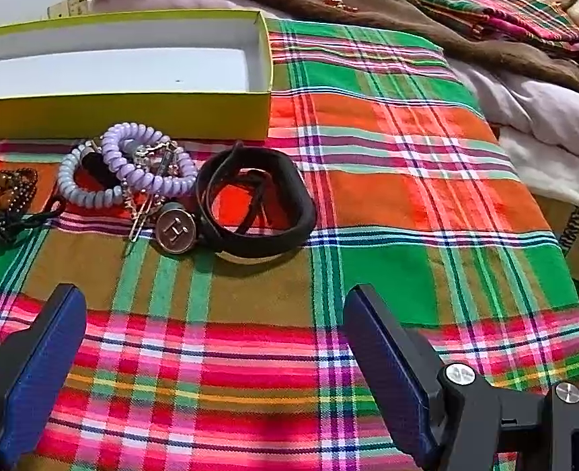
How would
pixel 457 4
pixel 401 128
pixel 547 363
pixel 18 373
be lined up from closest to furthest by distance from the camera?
pixel 18 373, pixel 547 363, pixel 401 128, pixel 457 4

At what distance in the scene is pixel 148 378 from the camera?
0.143m

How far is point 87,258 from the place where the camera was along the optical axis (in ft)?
0.571

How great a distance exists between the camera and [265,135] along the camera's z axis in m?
0.244

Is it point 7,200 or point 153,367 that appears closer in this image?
point 153,367

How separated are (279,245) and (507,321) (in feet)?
0.382

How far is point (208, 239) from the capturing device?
0.602ft

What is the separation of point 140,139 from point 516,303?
0.700 feet

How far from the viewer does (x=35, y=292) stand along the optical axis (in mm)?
156

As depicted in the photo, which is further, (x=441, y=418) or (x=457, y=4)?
(x=457, y=4)

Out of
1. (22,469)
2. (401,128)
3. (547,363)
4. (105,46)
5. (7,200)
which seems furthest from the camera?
(105,46)

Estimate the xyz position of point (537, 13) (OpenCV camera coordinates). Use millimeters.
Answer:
(581, -451, 702)

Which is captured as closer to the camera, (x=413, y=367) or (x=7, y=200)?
(x=413, y=367)

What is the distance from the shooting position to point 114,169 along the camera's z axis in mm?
177

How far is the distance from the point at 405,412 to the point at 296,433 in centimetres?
6.8

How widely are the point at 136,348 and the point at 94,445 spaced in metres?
0.043

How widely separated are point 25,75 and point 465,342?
0.372 metres

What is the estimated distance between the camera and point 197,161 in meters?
0.230

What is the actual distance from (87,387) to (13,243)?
0.091 metres

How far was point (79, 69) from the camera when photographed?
0.292 m

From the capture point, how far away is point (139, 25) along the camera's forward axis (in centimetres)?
31.6

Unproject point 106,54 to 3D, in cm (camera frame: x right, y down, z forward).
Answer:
(-15.8, -15.9, 31.4)

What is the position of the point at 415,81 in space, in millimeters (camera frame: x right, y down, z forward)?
(111, -125, 323)
